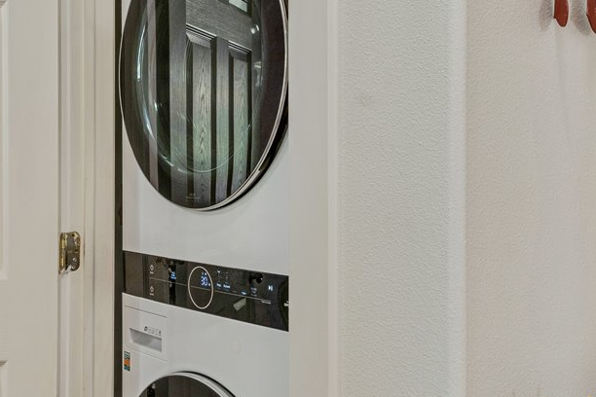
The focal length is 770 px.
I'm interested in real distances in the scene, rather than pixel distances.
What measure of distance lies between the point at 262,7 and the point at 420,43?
17.8 inches

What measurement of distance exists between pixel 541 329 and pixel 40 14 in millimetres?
1203

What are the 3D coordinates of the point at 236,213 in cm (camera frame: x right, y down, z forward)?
(-11, 3, 136)

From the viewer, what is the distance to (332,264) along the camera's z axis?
990 millimetres

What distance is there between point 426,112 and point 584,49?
0.33 m

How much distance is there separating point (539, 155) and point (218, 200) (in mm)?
602

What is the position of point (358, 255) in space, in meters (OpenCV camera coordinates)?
(0.08, 0.07, 0.97)

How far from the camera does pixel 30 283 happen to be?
5.39ft

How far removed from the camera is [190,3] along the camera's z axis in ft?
4.79

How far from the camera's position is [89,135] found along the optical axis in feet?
5.65

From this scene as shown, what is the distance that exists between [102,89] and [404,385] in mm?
1100

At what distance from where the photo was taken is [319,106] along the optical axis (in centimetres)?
100

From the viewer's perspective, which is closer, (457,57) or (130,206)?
(457,57)

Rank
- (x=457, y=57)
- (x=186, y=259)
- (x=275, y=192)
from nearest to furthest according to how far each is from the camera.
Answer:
(x=457, y=57) → (x=275, y=192) → (x=186, y=259)

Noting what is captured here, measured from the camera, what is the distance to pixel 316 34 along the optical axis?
3.26 ft

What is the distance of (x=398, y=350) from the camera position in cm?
93

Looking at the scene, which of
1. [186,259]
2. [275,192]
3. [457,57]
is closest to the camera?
[457,57]

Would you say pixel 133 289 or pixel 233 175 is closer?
pixel 233 175

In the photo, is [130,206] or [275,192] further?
[130,206]

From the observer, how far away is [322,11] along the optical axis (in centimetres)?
98

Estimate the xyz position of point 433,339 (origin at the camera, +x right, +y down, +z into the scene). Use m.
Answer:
(0.16, 0.16, 0.89)

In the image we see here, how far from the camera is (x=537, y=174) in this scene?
1.00m

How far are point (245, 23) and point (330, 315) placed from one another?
58 centimetres
